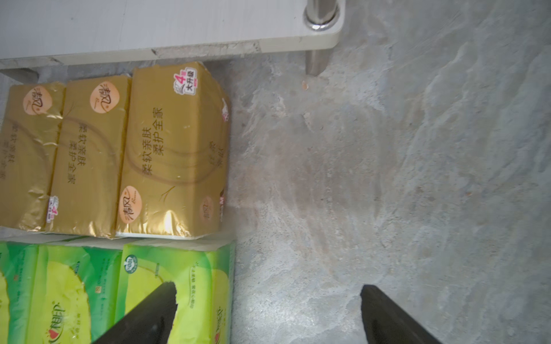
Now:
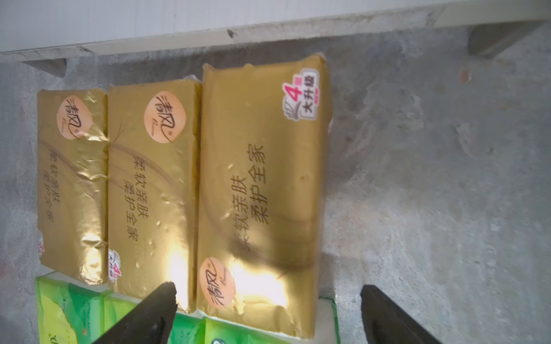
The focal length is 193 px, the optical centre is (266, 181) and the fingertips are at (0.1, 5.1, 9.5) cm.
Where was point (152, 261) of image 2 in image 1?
[84, 198]
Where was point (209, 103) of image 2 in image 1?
[133, 88]
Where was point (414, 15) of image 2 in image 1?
[247, 45]
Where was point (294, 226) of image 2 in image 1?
[180, 156]
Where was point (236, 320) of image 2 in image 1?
[142, 231]
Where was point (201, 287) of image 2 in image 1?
[119, 212]
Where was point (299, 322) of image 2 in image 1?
[185, 223]
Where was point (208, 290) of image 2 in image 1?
[123, 211]
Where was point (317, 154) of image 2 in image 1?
[196, 114]
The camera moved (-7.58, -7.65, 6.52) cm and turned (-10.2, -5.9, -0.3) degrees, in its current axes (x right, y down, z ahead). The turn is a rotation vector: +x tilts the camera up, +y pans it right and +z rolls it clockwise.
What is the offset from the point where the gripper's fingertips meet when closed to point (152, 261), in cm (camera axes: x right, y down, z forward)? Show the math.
Match in image 1: (84, 198)
Lens distortion: small
With the camera's turn undone = (84, 198) rotated by (10.2, 5.9, 0.3) degrees = (118, 163)
Disparity in y = 163 - 261 = -98 px
Pixels from centre = 163 - 181 = -18 px
Depth = (focal length × move down - pixels from centre × move ahead) / disparity = (193 × (-7.65) - (-18) × 6.52) / (-98) = (-1476.45 - (-117.36)) / (-98) = -1359.09 / (-98) = 13.9 cm
Right of the camera ≈ -8.2 cm
Down from the camera ≈ 5.3 cm
From the fingertips = (right, down, depth) - fingertips = (-8.2, 5.3, 13.9) - (0.1, 5.1, 9.5) = (-8.3, 0.2, 4.4) cm
Between the fingers? no
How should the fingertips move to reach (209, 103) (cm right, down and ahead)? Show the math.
Match in image 1: (133, 88)
Lens distortion: small
With the camera's turn undone = (133, 88) rotated by (10.2, 5.9, 0.3) degrees = (149, 49)
Disparity in x = 149 - 209 = -60 px
Pixels from centre = 149 - 266 = -117 px
Depth = (focal length × move right - pixels from centre × move ahead) / disparity = (193 × (-7.58) - (-117) × 6.52) / (-60) = (-1462.94 - (-762.84)) / (-60) = -700.1 / (-60) = 11.7 cm
Right of the camera ≈ -3.5 cm
Down from the camera ≈ -4.4 cm
From the fingertips = (right, down, depth) - fingertips = (-3.5, -4.4, 11.7) - (0.1, 5.1, 9.5) = (-3.6, -9.5, 2.2) cm
Between the fingers? no
